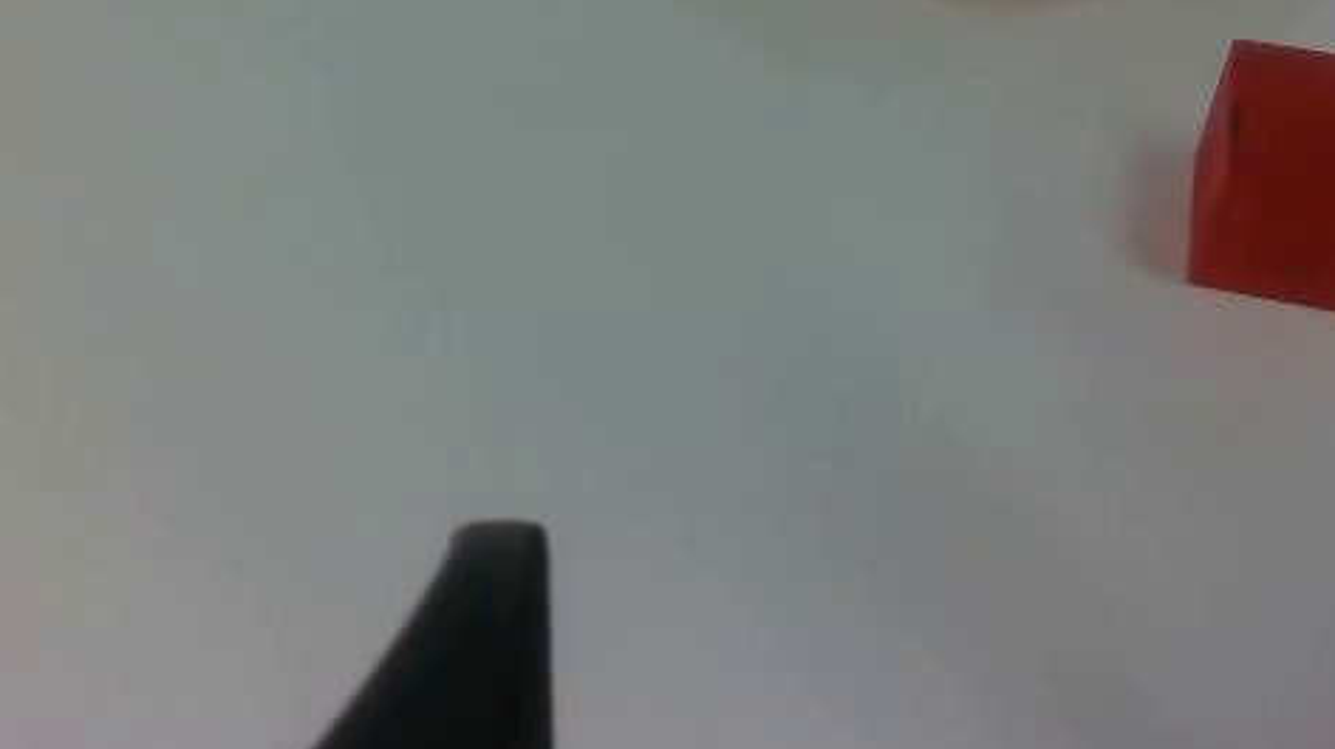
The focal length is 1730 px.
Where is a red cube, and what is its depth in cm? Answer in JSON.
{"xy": [1310, 176], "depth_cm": 44.2}
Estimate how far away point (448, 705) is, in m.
0.09
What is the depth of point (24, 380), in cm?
47.5
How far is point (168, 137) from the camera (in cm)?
53.0
